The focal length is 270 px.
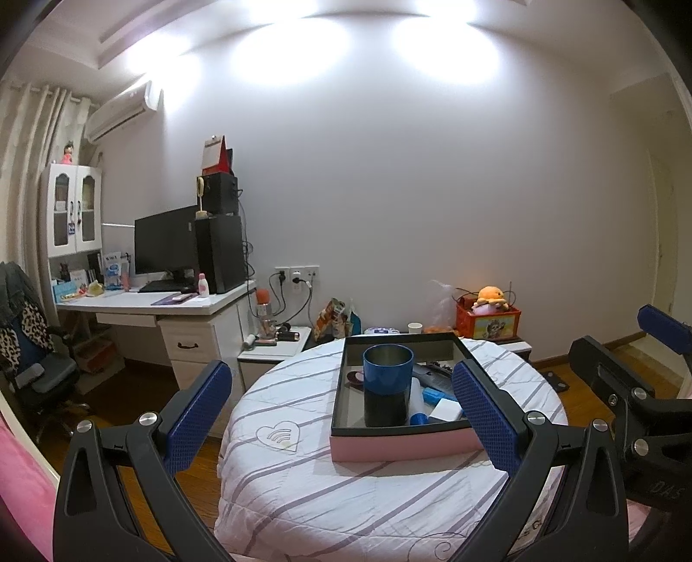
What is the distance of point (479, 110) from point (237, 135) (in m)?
1.454

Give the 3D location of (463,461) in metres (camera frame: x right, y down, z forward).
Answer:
(0.152, 0.217, 0.247)

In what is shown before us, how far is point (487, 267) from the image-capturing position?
4.452 ft

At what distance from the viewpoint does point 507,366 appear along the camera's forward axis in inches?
17.47

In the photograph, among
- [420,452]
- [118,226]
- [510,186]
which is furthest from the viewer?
[118,226]

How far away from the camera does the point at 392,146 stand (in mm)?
1271

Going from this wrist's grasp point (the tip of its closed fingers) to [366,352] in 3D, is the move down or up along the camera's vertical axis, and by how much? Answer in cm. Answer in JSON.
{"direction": "down", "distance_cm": 5.0}

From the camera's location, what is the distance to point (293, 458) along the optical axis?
281mm

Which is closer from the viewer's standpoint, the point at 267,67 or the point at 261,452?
the point at 261,452

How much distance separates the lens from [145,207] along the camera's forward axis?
56.29 inches

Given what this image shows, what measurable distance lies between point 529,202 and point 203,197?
1.812 m

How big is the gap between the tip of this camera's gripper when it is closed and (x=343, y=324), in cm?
122.8

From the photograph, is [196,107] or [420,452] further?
[196,107]

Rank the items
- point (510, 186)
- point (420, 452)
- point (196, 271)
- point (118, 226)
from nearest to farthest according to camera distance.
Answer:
point (420, 452), point (196, 271), point (510, 186), point (118, 226)

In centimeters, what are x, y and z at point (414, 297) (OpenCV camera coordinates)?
(41.0, 7.0, 141.6)

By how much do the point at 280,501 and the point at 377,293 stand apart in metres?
1.260

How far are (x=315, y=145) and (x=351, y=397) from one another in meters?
1.294

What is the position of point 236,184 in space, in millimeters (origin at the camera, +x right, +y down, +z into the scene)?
(-545, -530, 1277)

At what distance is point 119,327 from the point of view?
5.525ft

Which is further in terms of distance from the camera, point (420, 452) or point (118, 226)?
point (118, 226)

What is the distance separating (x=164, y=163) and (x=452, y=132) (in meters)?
1.800

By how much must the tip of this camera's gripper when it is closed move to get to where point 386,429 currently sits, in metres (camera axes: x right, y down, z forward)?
(0.052, 0.126, 0.130)

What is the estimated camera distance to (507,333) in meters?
1.201

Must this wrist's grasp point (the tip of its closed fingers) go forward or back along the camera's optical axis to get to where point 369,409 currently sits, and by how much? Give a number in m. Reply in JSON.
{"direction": "forward", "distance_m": 0.185}

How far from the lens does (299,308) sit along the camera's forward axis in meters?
1.476

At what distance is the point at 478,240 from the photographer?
1.333 metres

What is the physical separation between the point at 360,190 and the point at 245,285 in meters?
0.777
